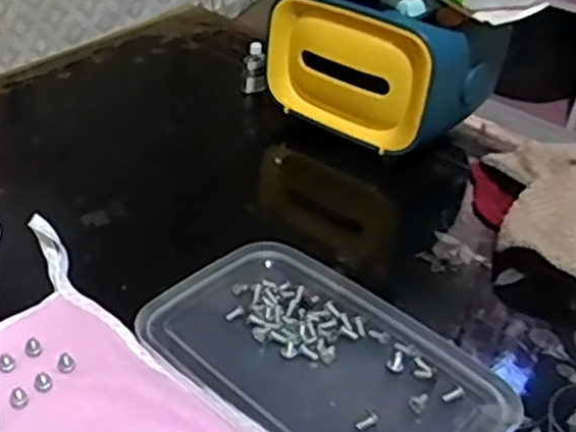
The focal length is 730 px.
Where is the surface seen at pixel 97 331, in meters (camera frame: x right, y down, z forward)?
(-0.143, 0.087, 0.528)

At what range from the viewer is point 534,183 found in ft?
2.279

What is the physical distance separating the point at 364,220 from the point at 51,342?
15.57 inches

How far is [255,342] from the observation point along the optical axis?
0.543 metres

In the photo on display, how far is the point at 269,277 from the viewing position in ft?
1.951

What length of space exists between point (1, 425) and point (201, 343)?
0.502 feet

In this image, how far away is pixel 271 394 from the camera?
507 millimetres

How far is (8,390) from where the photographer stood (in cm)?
47.6

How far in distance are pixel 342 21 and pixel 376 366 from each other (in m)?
0.336

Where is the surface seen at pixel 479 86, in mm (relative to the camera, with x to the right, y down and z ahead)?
(170, -121, 746)

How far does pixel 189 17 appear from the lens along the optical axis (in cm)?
104.5

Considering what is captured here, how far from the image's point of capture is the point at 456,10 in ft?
2.266

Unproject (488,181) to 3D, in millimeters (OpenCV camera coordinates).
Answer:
(178, -31, 743)

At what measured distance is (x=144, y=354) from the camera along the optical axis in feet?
1.700

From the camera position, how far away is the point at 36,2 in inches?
55.32
